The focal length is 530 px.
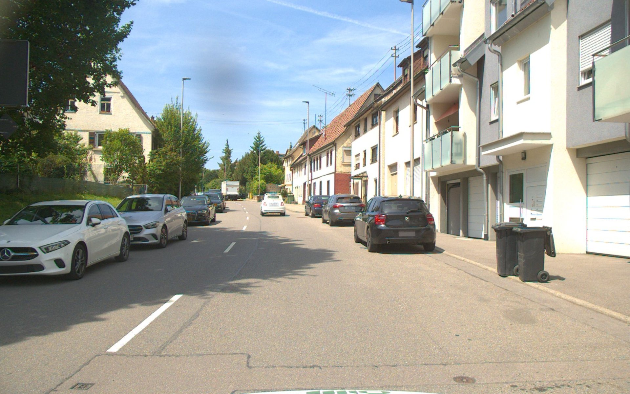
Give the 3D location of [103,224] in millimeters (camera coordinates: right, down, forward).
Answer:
(-4581, 624, 11224)

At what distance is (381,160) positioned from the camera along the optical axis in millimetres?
33707

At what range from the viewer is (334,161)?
44.0 m

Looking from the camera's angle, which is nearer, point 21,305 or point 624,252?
point 21,305

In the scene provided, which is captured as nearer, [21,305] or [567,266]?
[21,305]

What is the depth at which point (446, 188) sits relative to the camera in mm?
23334

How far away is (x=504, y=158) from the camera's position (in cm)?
1598

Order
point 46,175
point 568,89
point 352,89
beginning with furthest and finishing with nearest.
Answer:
1. point 352,89
2. point 46,175
3. point 568,89

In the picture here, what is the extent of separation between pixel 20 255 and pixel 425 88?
17388 millimetres

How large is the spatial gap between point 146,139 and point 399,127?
2043cm

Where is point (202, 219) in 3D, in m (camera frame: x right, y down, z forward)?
(-5.83, 1.21, 26.30)

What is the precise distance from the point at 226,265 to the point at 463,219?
11.9 meters

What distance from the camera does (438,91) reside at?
809 inches

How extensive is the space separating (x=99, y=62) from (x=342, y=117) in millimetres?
34444

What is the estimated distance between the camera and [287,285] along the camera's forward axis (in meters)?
9.09

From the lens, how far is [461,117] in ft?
62.4

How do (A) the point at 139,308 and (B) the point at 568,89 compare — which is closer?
(A) the point at 139,308

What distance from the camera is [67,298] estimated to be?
8086 mm

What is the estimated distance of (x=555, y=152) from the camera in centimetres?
1330

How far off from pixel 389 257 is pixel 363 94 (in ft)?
121

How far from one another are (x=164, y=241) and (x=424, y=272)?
8597 millimetres

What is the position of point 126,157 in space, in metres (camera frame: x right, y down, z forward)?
(-12.49, -2.23, 34.25)

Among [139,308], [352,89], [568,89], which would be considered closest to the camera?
[139,308]
